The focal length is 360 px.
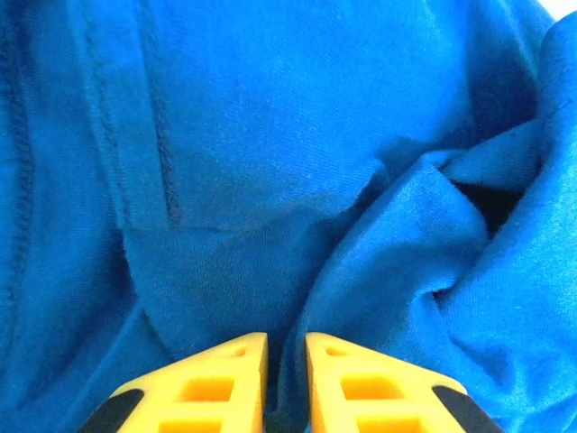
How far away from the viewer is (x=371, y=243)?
0.286ft

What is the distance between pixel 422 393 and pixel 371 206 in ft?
0.146

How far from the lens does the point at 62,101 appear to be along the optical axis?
0.251 feet

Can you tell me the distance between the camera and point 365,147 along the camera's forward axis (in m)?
0.091

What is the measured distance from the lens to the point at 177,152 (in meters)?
0.079

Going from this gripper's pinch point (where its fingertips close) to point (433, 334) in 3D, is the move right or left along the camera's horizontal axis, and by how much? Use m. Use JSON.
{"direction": "right", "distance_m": 0.035}

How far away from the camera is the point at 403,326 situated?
82 millimetres

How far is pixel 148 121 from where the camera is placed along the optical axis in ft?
0.252

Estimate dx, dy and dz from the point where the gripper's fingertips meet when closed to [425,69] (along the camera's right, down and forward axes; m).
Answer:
(0.037, -0.074, 0.001)

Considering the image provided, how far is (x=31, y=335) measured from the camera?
0.256ft

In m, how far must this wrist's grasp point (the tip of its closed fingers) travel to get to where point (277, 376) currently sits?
0.007

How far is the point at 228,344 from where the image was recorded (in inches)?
3.20

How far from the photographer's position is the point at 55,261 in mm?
78

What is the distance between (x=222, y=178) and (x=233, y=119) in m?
0.013

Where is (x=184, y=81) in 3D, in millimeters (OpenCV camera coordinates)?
(-21, -29, 76)

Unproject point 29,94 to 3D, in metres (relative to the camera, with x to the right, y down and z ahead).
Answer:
(-0.056, -0.027, 0.077)

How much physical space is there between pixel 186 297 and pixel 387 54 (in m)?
0.078

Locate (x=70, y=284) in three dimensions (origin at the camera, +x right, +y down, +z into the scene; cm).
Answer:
(-4.8, 1.5, 7.8)

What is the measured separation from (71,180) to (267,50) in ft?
0.173

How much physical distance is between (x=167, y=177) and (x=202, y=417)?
4.9 cm

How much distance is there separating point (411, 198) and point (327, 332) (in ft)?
0.130
